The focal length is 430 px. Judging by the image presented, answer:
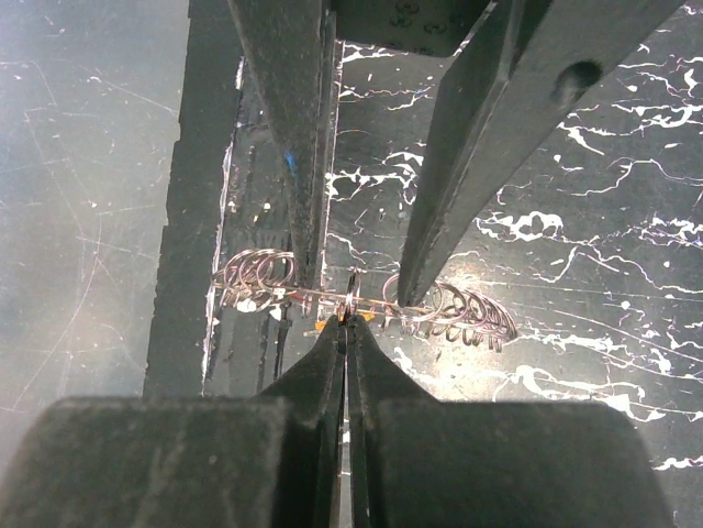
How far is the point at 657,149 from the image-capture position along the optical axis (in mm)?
365

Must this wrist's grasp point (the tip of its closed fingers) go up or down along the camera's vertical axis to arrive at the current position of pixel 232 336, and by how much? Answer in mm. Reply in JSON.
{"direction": "down", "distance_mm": 40}

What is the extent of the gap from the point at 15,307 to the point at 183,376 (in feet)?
0.588

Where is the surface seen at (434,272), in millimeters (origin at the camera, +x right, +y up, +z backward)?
(24, -1, -124)

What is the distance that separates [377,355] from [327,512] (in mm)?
43

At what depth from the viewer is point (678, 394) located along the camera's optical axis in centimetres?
34.5

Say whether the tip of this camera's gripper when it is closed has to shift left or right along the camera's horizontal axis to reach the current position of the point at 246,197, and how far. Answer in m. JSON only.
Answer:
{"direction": "left", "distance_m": 0.095}

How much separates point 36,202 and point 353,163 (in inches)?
12.09

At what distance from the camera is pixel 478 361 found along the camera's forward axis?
0.361m

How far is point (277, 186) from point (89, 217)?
18.2cm

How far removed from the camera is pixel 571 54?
0.075 meters

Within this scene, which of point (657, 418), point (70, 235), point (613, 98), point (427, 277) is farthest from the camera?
point (70, 235)

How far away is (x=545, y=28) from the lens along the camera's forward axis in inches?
2.82

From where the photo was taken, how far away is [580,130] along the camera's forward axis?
14.64 inches

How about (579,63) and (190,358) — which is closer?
(579,63)

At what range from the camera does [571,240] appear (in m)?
0.364

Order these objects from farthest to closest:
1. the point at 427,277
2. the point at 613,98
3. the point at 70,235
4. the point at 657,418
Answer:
the point at 70,235 > the point at 613,98 > the point at 657,418 > the point at 427,277

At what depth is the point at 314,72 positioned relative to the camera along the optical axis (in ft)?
0.291

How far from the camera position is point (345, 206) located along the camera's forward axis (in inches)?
15.12

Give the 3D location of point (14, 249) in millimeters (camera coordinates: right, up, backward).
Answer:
(-323, 18, -407)

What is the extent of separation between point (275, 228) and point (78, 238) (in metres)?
0.189

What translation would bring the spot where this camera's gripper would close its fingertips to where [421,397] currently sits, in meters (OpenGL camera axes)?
(0.014, -0.004, 0.070)

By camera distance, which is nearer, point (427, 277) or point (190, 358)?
point (427, 277)

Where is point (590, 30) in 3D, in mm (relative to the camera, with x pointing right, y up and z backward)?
(40, 40, -71)

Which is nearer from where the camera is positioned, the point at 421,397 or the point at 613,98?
the point at 421,397

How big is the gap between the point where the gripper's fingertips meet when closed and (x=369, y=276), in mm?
228

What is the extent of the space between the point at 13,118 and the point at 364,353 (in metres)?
0.492
